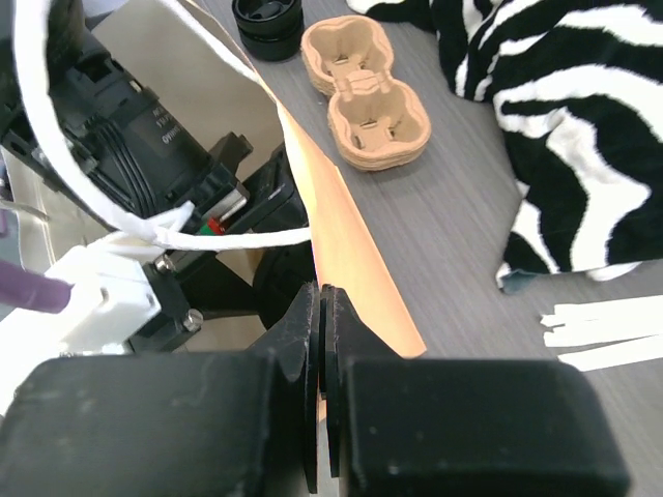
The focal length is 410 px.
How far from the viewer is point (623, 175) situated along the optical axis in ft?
1.26

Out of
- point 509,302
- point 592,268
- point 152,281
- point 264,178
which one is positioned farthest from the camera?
point 509,302

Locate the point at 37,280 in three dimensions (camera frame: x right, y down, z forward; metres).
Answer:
(-0.078, 0.008, 0.105)

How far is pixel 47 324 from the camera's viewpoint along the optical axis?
0.11 m

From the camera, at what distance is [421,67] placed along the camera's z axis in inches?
22.20

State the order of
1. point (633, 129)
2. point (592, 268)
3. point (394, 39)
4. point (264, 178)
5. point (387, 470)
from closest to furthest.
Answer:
point (387, 470) → point (264, 178) → point (633, 129) → point (592, 268) → point (394, 39)

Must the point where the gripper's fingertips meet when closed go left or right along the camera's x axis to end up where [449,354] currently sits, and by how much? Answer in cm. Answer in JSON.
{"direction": "right", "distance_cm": 12.4}

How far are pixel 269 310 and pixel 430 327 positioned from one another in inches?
8.79

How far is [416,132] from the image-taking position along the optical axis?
45.9 cm

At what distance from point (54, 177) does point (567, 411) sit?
0.19m

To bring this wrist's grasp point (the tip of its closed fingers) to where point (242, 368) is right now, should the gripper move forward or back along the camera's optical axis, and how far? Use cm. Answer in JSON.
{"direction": "back", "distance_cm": 11.4}

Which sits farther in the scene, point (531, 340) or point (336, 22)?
point (336, 22)

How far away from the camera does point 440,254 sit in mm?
463

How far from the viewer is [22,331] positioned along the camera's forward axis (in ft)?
0.37

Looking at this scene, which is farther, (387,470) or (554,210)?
(554,210)

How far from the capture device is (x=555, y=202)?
433 millimetres

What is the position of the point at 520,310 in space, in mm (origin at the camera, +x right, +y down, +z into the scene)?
(205, 68, 442)

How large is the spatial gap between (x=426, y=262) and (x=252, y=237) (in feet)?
1.10

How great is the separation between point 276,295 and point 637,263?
36.2 centimetres

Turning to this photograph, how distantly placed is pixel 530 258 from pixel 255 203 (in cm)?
36.8

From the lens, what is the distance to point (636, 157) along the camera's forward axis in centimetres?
37.7

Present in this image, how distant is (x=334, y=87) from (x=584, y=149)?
277mm

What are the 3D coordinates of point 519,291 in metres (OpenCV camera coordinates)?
(0.207, 0.048, 0.449)

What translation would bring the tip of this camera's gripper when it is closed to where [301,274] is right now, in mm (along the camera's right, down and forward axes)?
(-17, -1, 116)

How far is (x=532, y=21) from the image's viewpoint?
0.43 meters

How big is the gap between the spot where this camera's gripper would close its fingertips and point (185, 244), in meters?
0.05

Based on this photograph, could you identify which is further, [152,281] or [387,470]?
[152,281]
